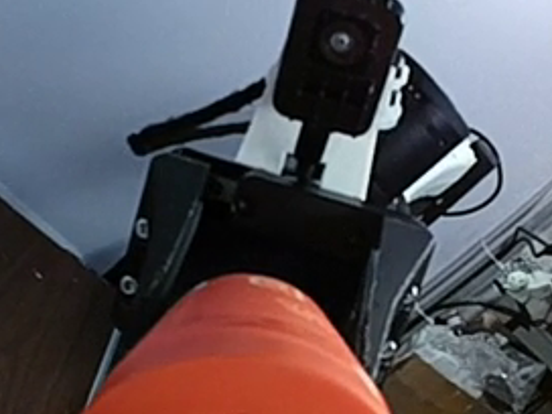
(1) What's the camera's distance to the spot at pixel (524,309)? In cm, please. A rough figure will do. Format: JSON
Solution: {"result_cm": 84}
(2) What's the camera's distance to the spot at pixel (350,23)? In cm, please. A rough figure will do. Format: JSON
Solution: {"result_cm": 21}
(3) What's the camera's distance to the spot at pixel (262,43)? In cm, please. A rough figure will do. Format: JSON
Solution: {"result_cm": 72}
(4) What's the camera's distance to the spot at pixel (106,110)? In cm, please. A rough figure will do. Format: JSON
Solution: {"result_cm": 76}
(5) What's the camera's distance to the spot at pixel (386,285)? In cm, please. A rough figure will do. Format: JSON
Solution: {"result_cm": 20}
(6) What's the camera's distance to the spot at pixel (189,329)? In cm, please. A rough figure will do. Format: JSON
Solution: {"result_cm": 10}
